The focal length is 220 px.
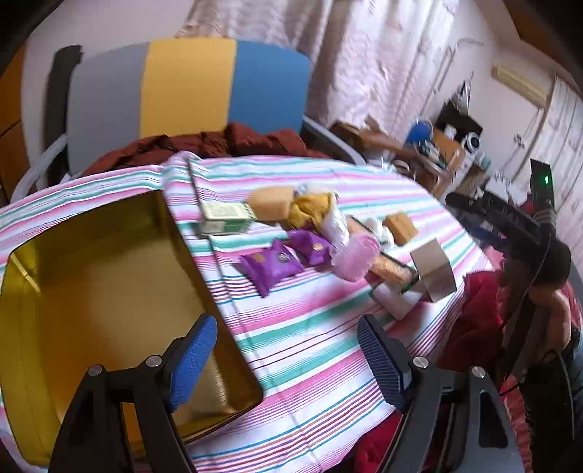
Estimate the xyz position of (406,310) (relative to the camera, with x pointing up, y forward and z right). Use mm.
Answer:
(-78, 271, 166)

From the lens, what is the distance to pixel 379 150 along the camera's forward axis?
3.502 ft

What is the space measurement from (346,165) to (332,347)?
520 mm

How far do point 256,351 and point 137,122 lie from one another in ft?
3.148

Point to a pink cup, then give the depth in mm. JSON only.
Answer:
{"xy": [355, 255], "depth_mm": 276}

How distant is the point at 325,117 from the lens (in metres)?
0.978

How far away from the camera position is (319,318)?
0.252 metres

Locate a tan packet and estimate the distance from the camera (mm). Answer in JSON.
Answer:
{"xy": [272, 204], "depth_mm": 325}

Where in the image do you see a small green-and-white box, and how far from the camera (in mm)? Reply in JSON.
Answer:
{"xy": [224, 217], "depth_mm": 276}

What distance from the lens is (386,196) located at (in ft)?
1.820

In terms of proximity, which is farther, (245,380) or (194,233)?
(194,233)

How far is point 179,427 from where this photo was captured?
0.442 ft

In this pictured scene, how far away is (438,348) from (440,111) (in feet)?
8.142

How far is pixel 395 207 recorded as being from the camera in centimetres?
52.5

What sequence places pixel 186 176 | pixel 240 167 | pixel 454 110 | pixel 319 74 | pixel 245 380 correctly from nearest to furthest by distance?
1. pixel 245 380
2. pixel 186 176
3. pixel 240 167
4. pixel 319 74
5. pixel 454 110

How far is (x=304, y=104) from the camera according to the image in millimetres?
917

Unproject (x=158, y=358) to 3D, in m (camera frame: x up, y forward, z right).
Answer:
(-0.041, 0.071, -0.051)

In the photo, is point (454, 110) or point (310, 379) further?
point (454, 110)

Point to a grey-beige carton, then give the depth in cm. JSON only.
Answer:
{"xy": [434, 269], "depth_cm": 25.7}

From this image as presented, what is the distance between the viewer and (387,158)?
111.9 cm

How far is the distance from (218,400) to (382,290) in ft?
0.812
